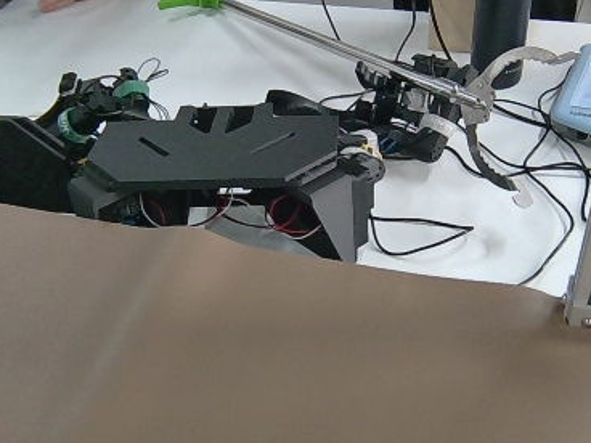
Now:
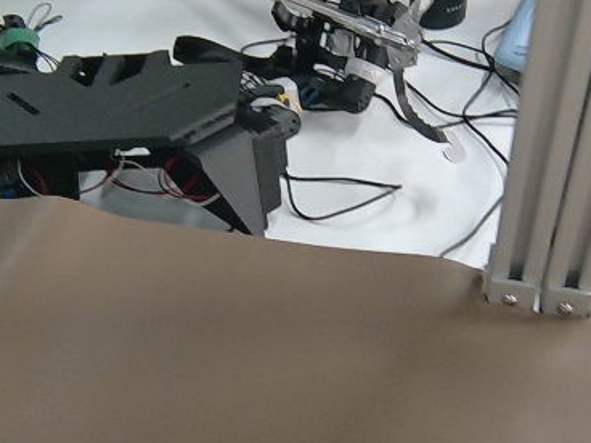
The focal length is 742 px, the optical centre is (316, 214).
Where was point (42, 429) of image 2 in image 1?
[200, 417]
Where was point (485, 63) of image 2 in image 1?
[541, 120]
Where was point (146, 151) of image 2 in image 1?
[247, 191]
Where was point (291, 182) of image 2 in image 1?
[375, 221]
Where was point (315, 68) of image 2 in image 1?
[391, 121]
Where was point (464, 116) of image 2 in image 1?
[525, 167]
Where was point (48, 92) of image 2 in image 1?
[174, 137]
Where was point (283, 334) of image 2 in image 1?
[395, 347]
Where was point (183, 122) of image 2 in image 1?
[295, 166]
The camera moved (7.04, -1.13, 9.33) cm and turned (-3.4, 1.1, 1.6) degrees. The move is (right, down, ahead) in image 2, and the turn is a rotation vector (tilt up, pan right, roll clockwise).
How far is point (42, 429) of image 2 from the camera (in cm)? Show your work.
Match in image 1: (200, 417)
Lens distortion: small
With the camera's turn undone = (200, 417) rotated by (3.4, -1.1, -1.6) degrees = (192, 374)
Shift in x = 192 - 42 = 150 px
Pixels from centre = 192 - 316 = -124 px
Depth = (focal length · move right - pixels from centre · move ahead) / shift = (742 · 7.04 - (-124) · 9.33) / 150 = (5223.68 - (-1156.92)) / 150 = 6380.6 / 150 = 42.5 cm
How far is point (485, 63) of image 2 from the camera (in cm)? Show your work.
Match in image 1: (541, 120)
Lens distortion: small
With the camera's turn undone = (541, 120) rotated by (3.4, -1.1, -1.6) degrees = (524, 69)
Shift in x = 524 - 485 = 39 px
Pixels from centre = 524 - 316 = 208 px
Depth = (focal length · move right - pixels from centre · move ahead) / shift = (742 · 7.04 - 208 · 9.33) / 39 = (5223.68 - 1940.64) / 39 = 3283.04 / 39 = 84.2 cm
